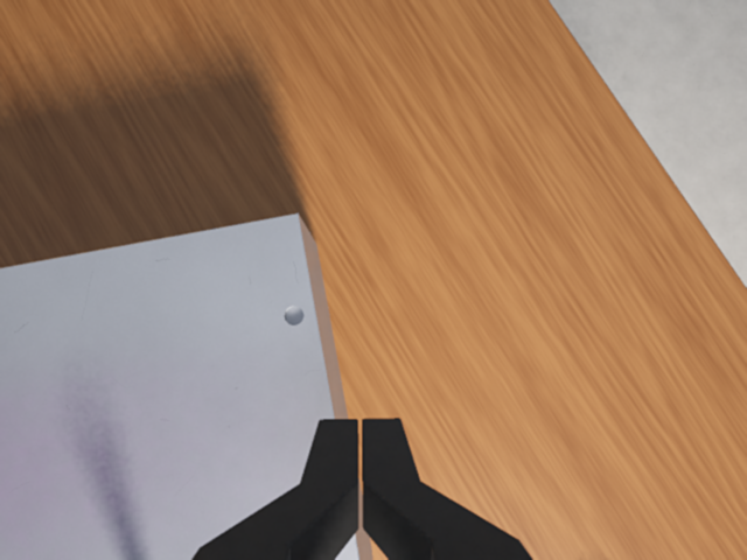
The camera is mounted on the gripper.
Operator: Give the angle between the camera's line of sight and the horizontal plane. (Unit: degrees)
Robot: 84°.
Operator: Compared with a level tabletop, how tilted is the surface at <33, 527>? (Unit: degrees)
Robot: 0°.
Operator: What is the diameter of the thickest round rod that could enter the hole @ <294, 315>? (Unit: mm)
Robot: 8 mm.
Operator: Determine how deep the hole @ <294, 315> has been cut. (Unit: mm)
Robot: 3 mm.
